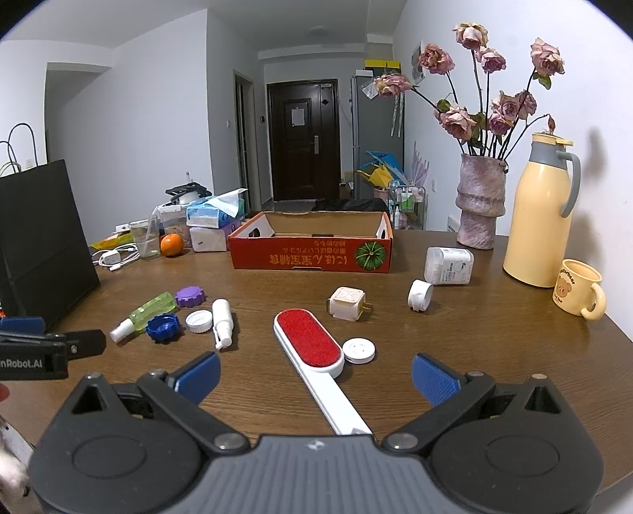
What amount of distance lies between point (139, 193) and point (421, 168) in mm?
2983

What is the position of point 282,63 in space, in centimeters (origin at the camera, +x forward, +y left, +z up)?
(384.9, 58.7, 369.3)

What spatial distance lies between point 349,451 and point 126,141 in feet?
12.224

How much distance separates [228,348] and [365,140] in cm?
308.8

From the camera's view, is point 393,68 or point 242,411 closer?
point 242,411

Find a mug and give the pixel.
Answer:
(577, 291)

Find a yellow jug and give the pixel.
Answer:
(544, 213)

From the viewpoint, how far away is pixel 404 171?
2898 mm

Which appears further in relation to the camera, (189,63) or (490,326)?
(189,63)

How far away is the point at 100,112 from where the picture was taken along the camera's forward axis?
2.359 m

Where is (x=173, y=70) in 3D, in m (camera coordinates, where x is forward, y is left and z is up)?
(2.200, 1.517, 2.270)

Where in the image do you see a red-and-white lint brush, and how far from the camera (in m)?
(309,344), 0.342 m

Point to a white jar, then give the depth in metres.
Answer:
[449, 266], 0.494 metres

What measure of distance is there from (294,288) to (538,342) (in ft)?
1.394

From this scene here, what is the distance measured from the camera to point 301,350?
0.333 m

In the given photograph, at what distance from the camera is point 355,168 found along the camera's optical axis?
10.354 feet

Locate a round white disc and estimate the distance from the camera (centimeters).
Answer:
[359,350], 35.7 centimeters

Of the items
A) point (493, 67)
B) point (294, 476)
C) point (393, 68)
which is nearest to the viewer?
point (294, 476)

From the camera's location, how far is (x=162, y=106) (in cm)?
238.9

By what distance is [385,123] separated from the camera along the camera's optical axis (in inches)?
110.29

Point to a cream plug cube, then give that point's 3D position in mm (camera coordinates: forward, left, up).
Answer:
(348, 303), at (419, -44, -25)

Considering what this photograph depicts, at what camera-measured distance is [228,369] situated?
345 mm

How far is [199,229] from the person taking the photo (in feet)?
2.292
